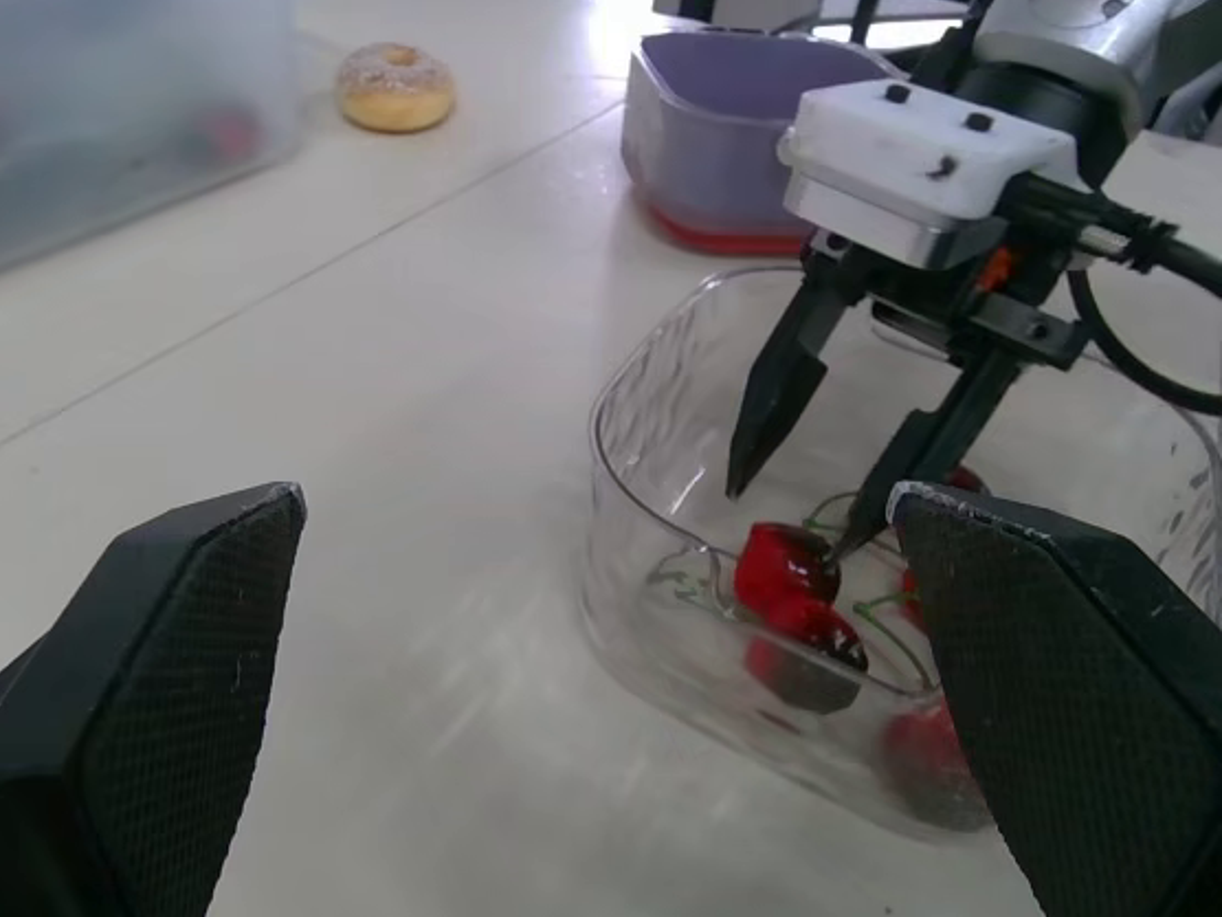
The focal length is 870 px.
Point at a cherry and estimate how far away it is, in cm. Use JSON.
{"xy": [785, 561], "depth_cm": 25.2}
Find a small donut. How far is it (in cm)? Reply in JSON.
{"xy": [394, 89], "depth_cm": 54.0}
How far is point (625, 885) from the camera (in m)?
0.204
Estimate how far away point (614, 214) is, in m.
0.482
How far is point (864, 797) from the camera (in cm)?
22.4
